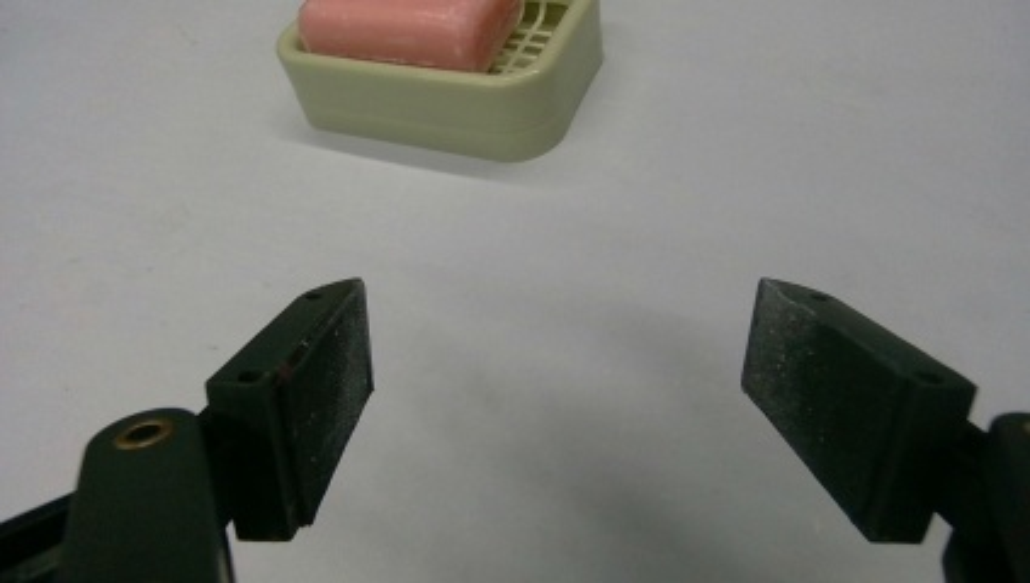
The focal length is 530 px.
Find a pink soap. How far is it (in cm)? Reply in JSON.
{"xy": [404, 27], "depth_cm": 19.0}
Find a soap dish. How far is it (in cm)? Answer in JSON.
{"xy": [465, 103], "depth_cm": 18.8}
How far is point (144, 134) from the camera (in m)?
0.250
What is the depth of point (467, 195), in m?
0.196
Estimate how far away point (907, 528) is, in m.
0.069
